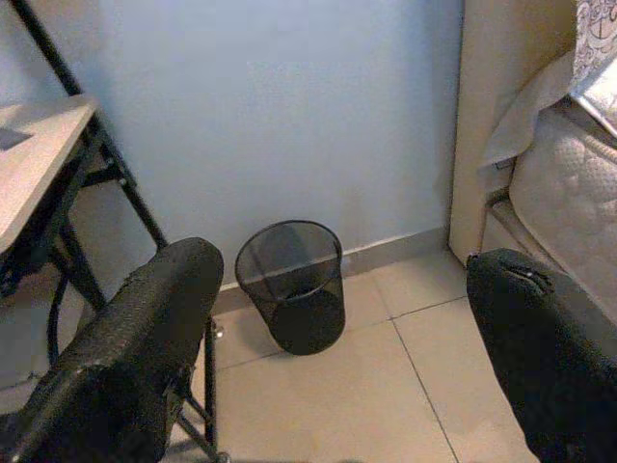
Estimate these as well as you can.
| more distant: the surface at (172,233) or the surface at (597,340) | the surface at (172,233) |
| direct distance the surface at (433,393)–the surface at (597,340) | 86.8 cm |
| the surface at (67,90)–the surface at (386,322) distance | 81.0 cm |
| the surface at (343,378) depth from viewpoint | 90.1 cm |
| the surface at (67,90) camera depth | 62.7 cm |
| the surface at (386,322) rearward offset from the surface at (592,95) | 40.7 cm |
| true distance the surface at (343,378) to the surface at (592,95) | 71.2 cm |
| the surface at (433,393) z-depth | 84.0 cm |
